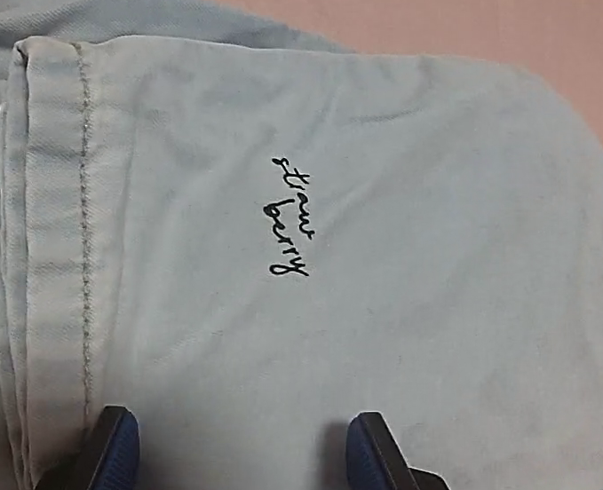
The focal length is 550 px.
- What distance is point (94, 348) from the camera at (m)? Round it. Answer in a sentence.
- The camera is 0.10 meters from point (94, 348).
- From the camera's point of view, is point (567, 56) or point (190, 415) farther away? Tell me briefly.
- Farther: point (567, 56)
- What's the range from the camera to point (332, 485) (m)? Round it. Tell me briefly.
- Around 0.11 meters.
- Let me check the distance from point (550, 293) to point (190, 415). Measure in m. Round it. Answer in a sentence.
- That's roughly 0.12 meters.
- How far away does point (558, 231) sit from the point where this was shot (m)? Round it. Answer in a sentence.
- Its depth is about 0.17 meters.
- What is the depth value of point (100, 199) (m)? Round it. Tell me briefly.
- Roughly 0.12 meters from the viewpoint.
